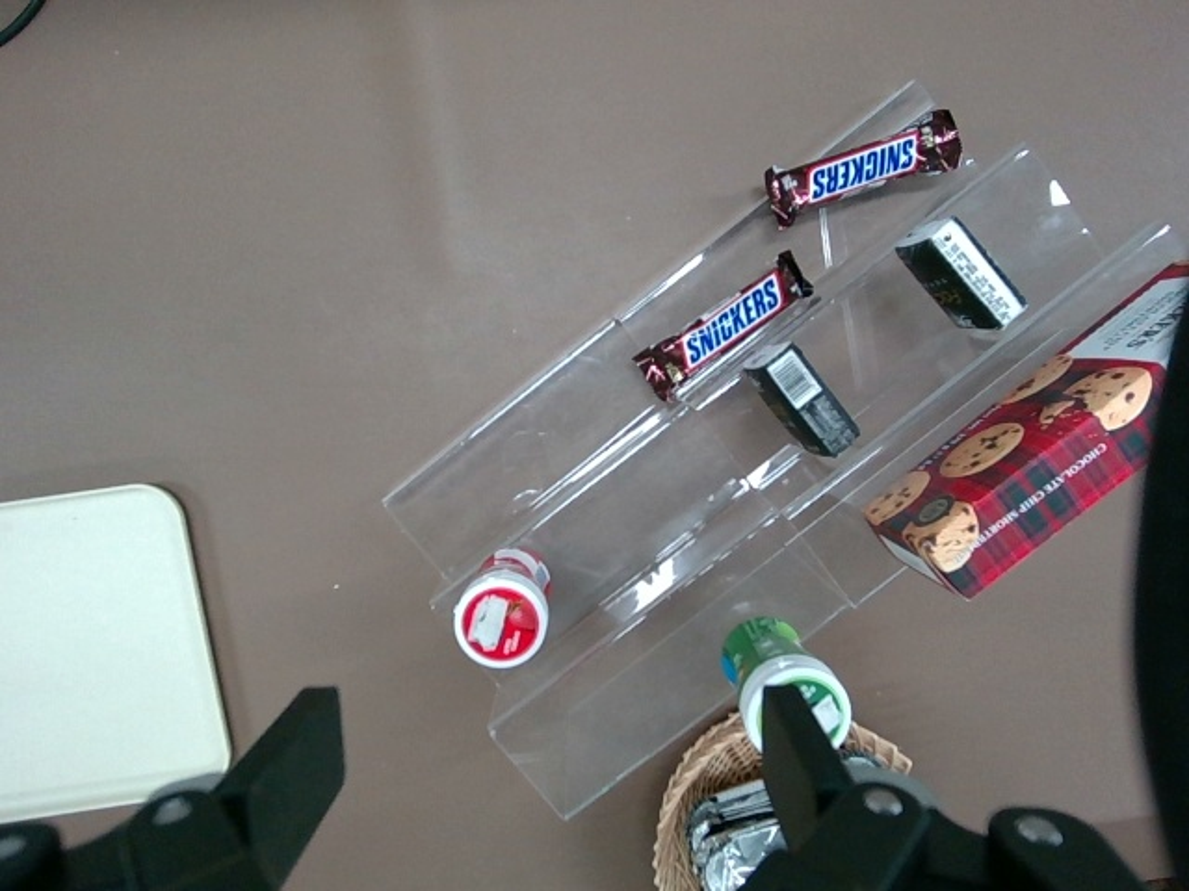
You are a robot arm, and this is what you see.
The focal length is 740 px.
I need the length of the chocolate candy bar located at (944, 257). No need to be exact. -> 0.07 m
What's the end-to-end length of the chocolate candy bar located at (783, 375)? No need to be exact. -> 0.08 m
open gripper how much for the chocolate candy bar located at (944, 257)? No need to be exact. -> 0.04 m
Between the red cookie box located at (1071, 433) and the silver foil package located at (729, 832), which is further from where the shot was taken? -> the silver foil package
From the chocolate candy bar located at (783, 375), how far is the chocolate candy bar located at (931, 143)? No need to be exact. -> 0.22 m
